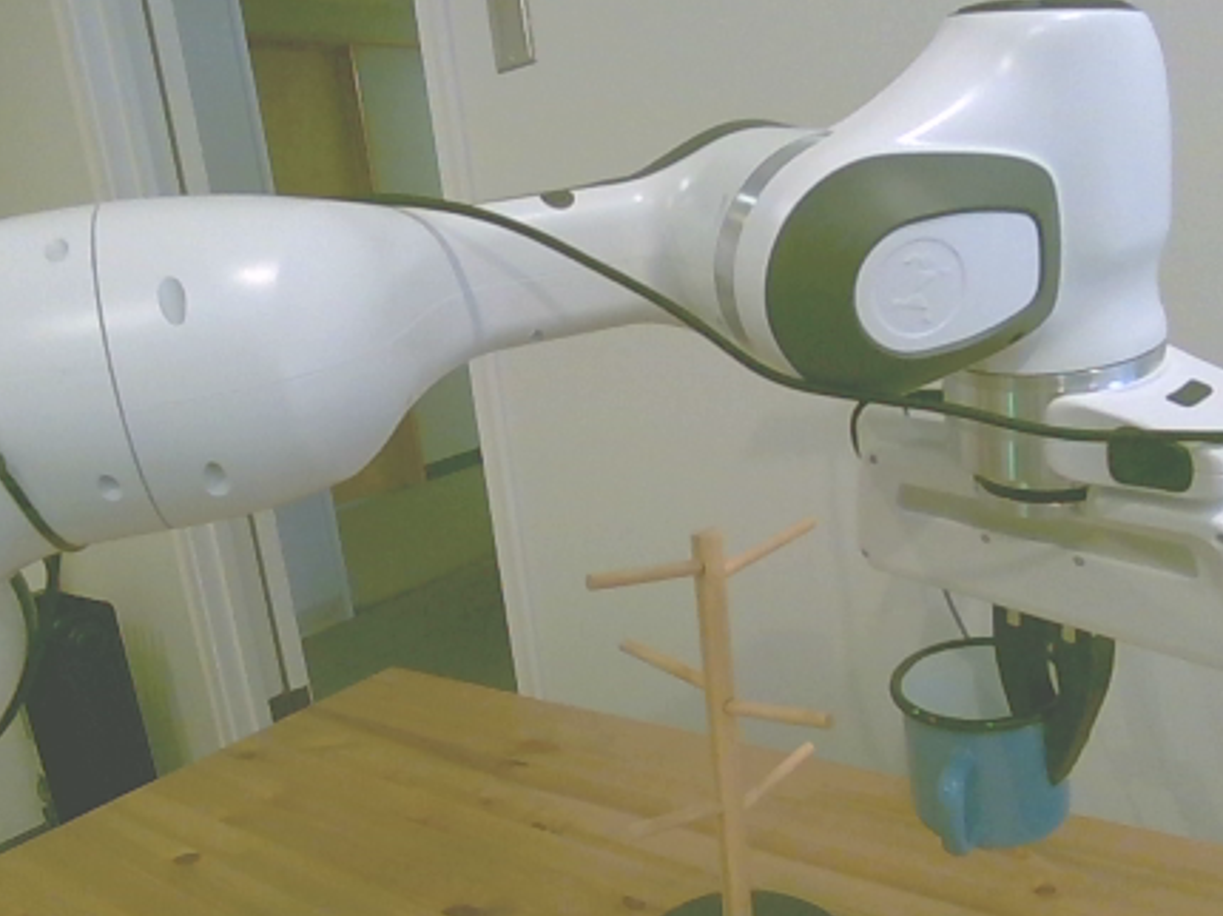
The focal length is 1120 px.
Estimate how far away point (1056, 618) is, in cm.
50.4
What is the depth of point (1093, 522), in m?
0.464
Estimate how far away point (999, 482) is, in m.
0.475
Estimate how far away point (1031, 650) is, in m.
0.523
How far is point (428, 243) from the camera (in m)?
0.430
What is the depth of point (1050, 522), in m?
0.481
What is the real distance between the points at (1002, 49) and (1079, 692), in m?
0.283
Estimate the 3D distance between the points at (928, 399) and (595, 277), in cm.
16.7
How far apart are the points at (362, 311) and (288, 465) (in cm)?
5.5
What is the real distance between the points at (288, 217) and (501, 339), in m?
0.136
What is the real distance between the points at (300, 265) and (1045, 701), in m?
0.394
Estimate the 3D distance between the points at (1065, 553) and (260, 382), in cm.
34.2
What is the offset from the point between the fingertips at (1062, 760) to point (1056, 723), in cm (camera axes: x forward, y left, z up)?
-2.0, 1.2, 2.1
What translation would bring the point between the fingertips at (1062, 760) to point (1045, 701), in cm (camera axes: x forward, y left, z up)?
-2.0, 1.7, 3.2
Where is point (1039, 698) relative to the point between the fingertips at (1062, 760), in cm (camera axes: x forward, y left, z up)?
-1.8, 1.9, 3.3
